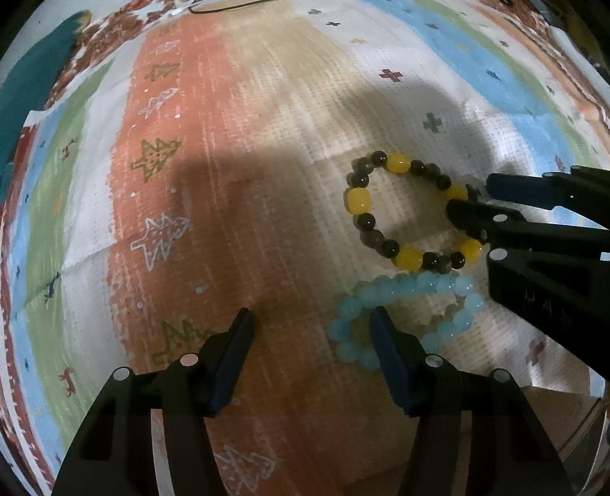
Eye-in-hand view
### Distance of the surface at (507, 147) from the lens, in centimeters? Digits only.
13

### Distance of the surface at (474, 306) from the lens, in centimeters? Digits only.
11

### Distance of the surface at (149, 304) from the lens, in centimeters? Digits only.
11

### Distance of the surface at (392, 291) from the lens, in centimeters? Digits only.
11

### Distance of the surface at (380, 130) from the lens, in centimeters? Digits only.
14

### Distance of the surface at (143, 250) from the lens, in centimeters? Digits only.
12

